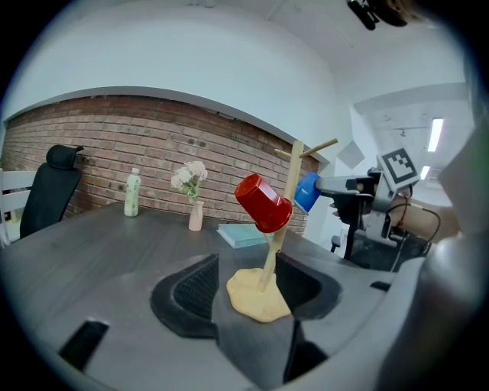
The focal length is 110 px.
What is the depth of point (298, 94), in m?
0.703
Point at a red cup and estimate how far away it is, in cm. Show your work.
Position in the image: (270, 211)
Edge pixels: (251, 215), (275, 191)
Apparent span = √((275 − 251)² + (215 − 191)²) = 34 px
Actual span ≈ 4.9 cm
Distance from the camera = focal length × actual span / apparent span = 110 × 4.9 / 34 = 15.9 cm
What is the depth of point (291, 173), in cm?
20.3
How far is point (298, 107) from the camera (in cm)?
71.6
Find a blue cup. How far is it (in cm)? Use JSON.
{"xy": [306, 195], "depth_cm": 20.7}
